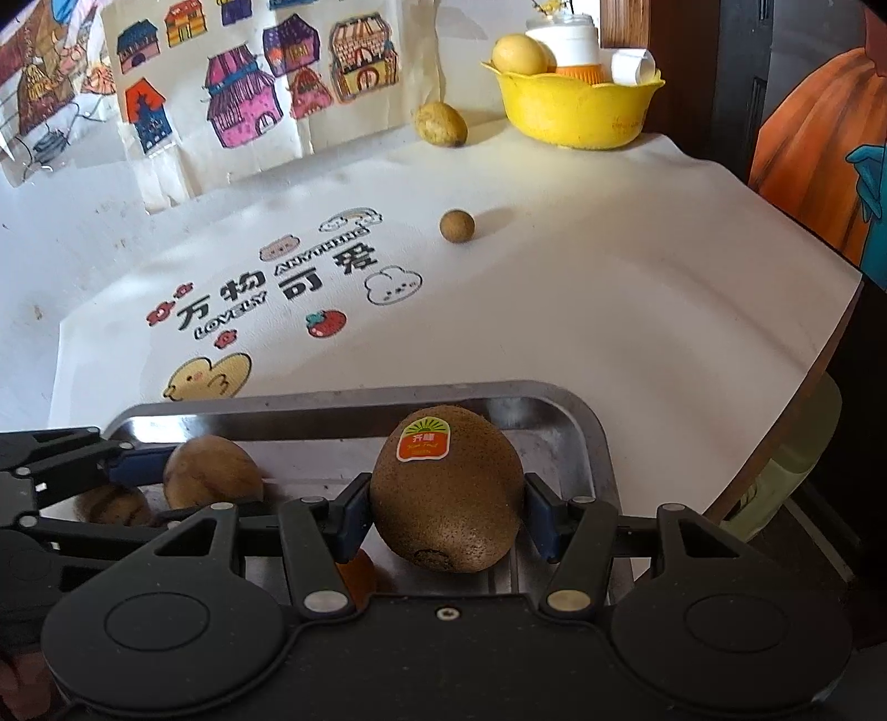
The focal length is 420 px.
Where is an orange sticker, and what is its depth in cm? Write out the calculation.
Pixel: (423, 439)
Edges: (399, 440), (449, 437)
Apparent size = sqrt((449 - 399)^2 + (440 - 437)^2) = 50 px
Real size: about 1.6 cm
Distance from the camera = focal length * real size / apparent size = 420 * 1.6 / 50 = 13.4 cm
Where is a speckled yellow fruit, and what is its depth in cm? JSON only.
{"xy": [515, 54], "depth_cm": 32.3}
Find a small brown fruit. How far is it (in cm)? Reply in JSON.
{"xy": [208, 469], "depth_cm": 16.1}
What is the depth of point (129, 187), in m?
0.31
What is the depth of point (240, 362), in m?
0.26
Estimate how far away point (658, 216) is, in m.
0.32
